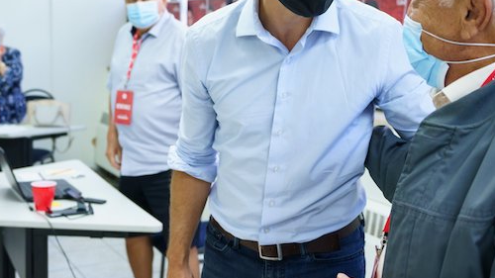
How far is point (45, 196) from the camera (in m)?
2.436
